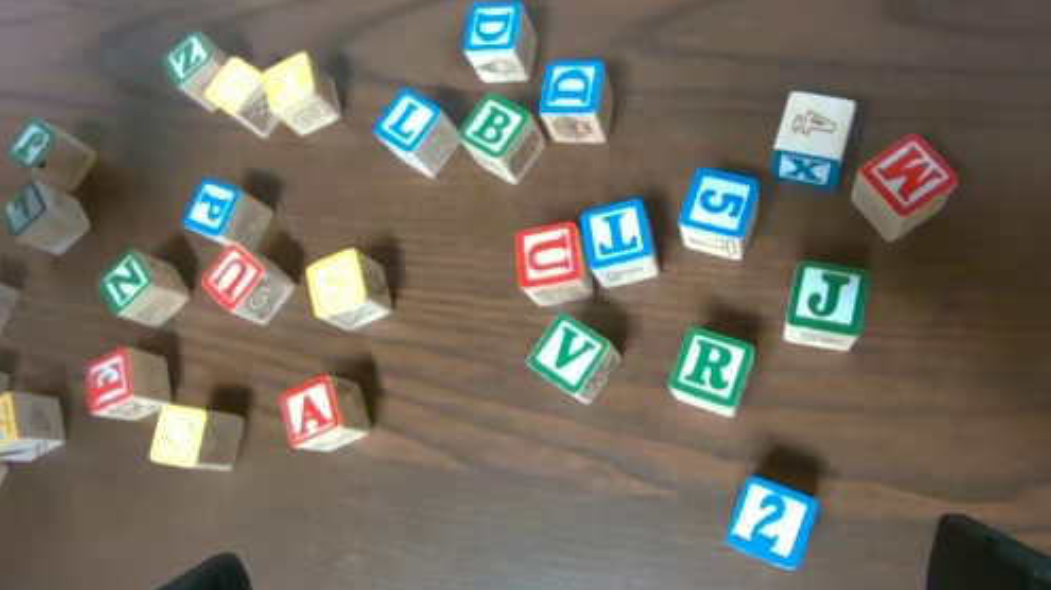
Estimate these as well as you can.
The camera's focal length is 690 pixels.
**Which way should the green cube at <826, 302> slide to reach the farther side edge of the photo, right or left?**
left

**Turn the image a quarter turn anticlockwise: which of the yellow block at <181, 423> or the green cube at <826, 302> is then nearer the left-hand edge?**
the green cube

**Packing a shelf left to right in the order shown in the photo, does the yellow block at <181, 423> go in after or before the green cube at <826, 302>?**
before

